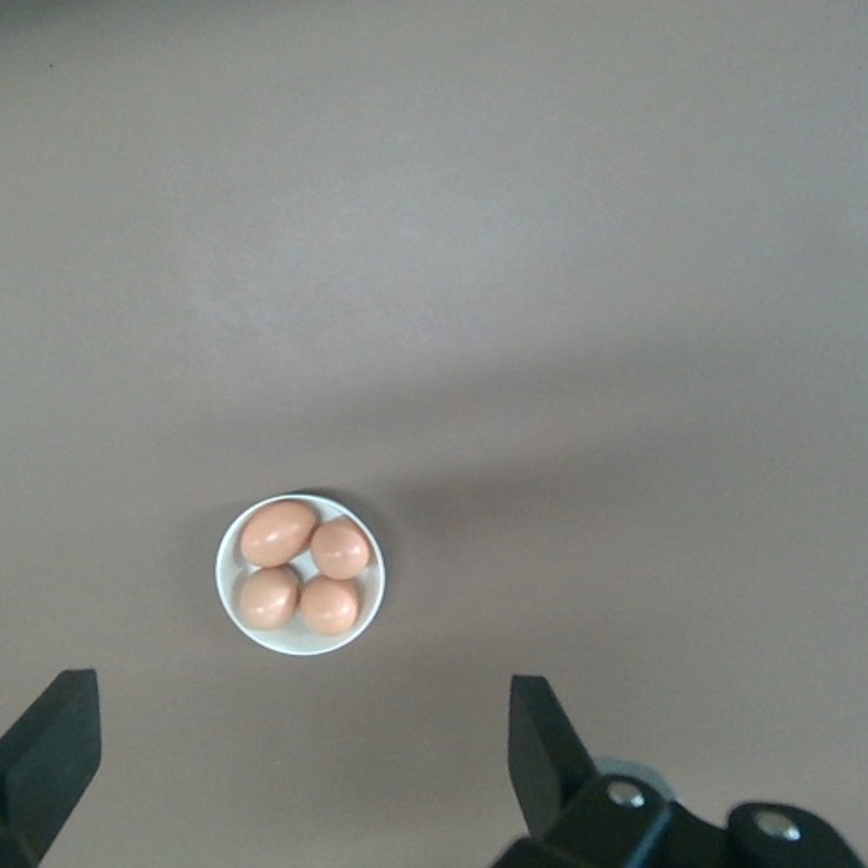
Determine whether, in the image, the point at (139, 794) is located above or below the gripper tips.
below
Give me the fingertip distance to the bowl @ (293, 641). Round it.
36 cm
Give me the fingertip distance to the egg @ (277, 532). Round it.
34 cm
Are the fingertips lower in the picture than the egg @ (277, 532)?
yes
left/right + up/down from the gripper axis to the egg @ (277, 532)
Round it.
left: 4 cm, down: 5 cm
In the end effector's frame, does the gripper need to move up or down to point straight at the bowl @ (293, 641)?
down
